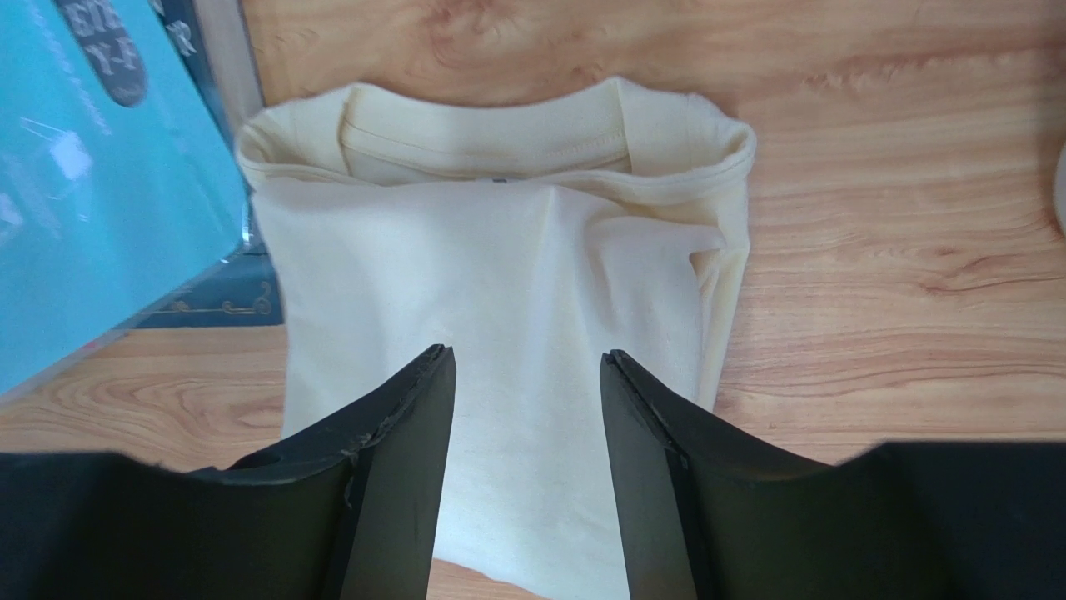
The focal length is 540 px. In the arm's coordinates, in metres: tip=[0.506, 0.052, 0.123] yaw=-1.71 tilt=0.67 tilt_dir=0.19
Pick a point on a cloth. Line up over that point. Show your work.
Cloth: pixel (550, 263)
Where the gripper would land: (566, 302)
Offset right in the image ≈ -0.007 m
Offset up in the image ≈ 0.014 m
Image right, in the arm's axes = (cos(yaw), sin(yaw)) = (cos(-1.71), sin(-1.71)) = (-0.139, -0.990)
Image up, in the arm's axes = (-sin(yaw), cos(yaw)) = (0.990, -0.139)
Move = offset right × image right + offset up × image up = -0.007 × (-0.139, -0.990) + 0.014 × (0.990, -0.139) = (0.015, 0.005) m
New position = tip + move = (0.506, 0.052) + (0.015, 0.005) = (0.521, 0.057) m
Distance to move = √(0.015² + 0.005²) = 0.016 m
Lined up to begin with (within 0.02 m)? 0.016 < 0.02, so yes
